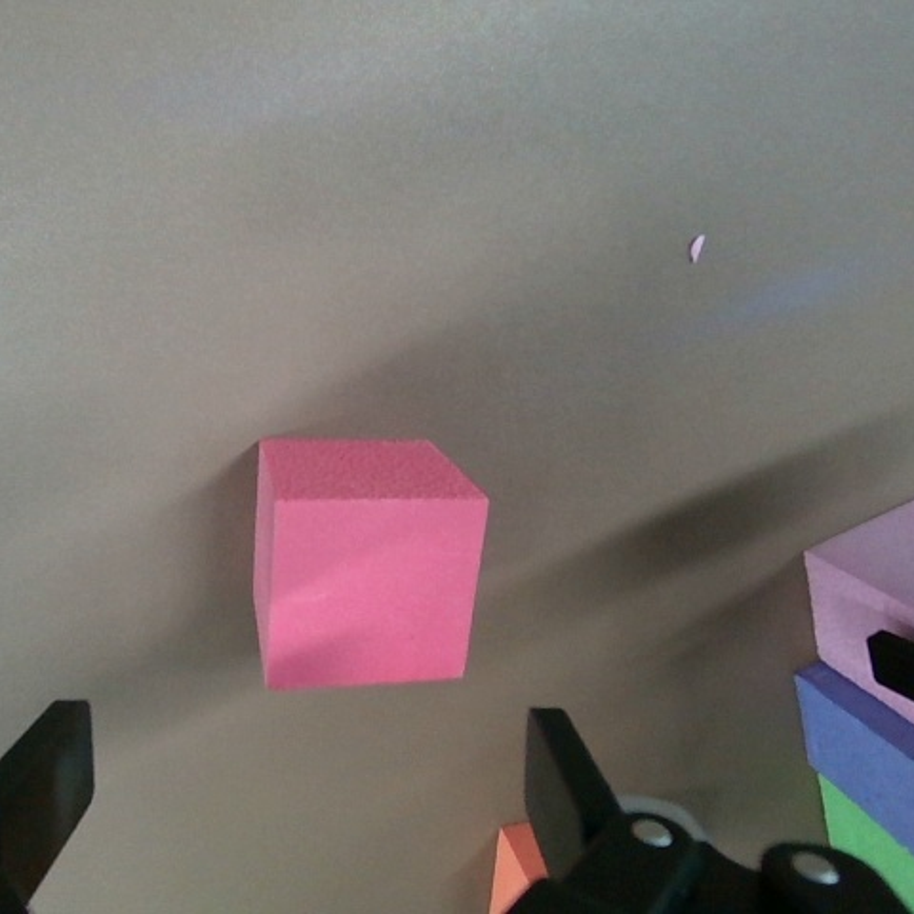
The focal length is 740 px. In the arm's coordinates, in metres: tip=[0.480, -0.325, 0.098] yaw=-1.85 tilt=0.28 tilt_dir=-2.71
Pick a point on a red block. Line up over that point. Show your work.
Red block: at (368, 581)
Where the gripper would land: (288, 637)
Gap right in the image ≈ 0.024 m
Gap up in the image ≈ 0.015 m
Image right, in the arm's axes = (cos(yaw), sin(yaw)) = (cos(-1.85), sin(-1.85)) = (-0.276, -0.961)
Image up, in the arm's axes = (-sin(yaw), cos(yaw)) = (0.961, -0.276)
Move = gap right × image right + gap up × image up = 0.024 × (-0.276, -0.961) + 0.015 × (0.961, -0.276) = (0.008, -0.027) m
Goal = tip + move = (0.480, -0.325) + (0.008, -0.027) = (0.488, -0.352) m
Distance to move = √(0.008² + (-0.027)²) = 0.028 m
Already lined up (within 0.02 m)? 0.028 ≥ 0.02, so no
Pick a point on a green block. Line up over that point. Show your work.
Green block: at (886, 840)
Where the gripper would land: (288, 637)
Gap right in the image ≈ 0.269 m
Gap up in the image ≈ -0.157 m
Image right, in the arm's axes = (cos(yaw), sin(yaw)) = (cos(-1.85), sin(-1.85)) = (-0.276, -0.961)
Image up, in the arm's axes = (-sin(yaw), cos(yaw)) = (0.961, -0.276)
Move = gap right × image right + gap up × image up = 0.269 × (-0.276, -0.961) + (-0.157) × (0.961, -0.276) = (-0.225, -0.215) m
Goal = tip + move = (0.480, -0.325) + (-0.225, -0.215) = (0.255, -0.540) m
Distance to move = √((-0.225)² + (-0.215)²) = 0.311 m
Already lined up (within 0.02 m)? 0.311 ≥ 0.02, so no
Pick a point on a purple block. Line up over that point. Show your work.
Purple block: at (874, 753)
Where the gripper would land: (288, 637)
Gap right in the image ≈ 0.244 m
Gap up in the image ≈ -0.101 m
Image right, in the arm's axes = (cos(yaw), sin(yaw)) = (cos(-1.85), sin(-1.85)) = (-0.276, -0.961)
Image up, in the arm's axes = (-sin(yaw), cos(yaw)) = (0.961, -0.276)
Move = gap right × image right + gap up × image up = 0.244 × (-0.276, -0.961) + (-0.101) × (0.961, -0.276) = (-0.164, -0.207) m
Goal = tip + move = (0.480, -0.325) + (-0.164, -0.207) = (0.316, -0.532) m
Distance to move = √((-0.164)² + (-0.207)²) = 0.264 m
Already lined up (within 0.02 m)? 0.264 ≥ 0.02, so no
